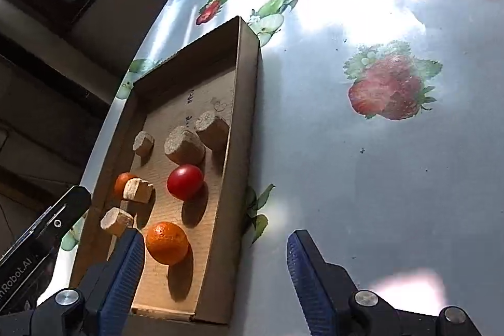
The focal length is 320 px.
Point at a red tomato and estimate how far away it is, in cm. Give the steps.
Position in the image: (185, 181)
Edges: (171, 195), (198, 168)
Apparent size = sqrt((198 - 171)^2 + (195 - 168)^2) = 38 px
Actual size: about 3.2 cm
Depth = focal length * actual size / apparent size = 320 * 3.2 / 38 = 26.9 cm
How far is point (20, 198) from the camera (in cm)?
178.7
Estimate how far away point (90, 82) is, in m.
1.89
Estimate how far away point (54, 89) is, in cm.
185.7
